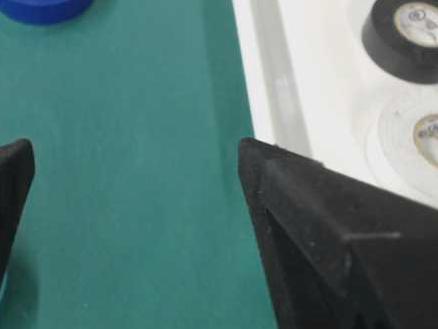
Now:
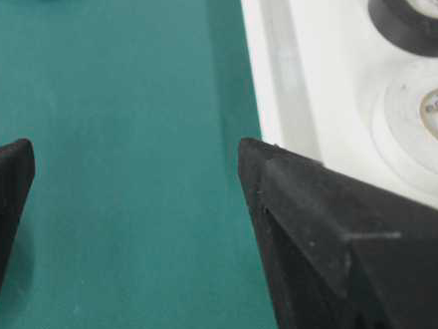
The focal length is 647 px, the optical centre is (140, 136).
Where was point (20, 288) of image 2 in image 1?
[24, 311]
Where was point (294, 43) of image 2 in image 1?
[290, 72]
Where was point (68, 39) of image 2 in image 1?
[71, 69]
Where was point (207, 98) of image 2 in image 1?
[206, 125]
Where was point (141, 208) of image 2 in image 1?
[143, 233]
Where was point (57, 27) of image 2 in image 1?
[60, 58]
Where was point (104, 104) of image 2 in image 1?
[106, 132]
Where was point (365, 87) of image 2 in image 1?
[360, 113]
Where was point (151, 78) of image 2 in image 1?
[152, 106]
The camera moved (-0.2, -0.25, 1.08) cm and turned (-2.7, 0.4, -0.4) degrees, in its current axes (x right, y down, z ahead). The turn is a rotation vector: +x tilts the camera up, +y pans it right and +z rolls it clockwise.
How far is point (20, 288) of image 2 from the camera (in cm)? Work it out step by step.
Match in image 1: (24, 311)
Lens distortion: small
With the camera's turn undone = (24, 311) rotated by (2.7, -0.4, 0.4) degrees = (20, 278)
Shift in y = 278 - 288 = -10 px
Pixels from centre = 278 - 136 = 142 px
Depth = (focal length * move down - pixels from centre * move ahead) / shift = (647 * (-0.25) - 142 * 1.08) / (-10) = (-161.75 - 153.36) / (-10) = -315.11 / (-10) = 31.5 cm
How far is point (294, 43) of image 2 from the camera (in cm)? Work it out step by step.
Match in image 1: (290, 72)
Lens distortion: small
With the camera's turn undone = (290, 72) rotated by (2.7, -0.4, 0.4) degrees = (287, 42)
Shift in x = 287 - 294 = -7 px, too small to triangulate
Estimated depth ~ 39.1 cm
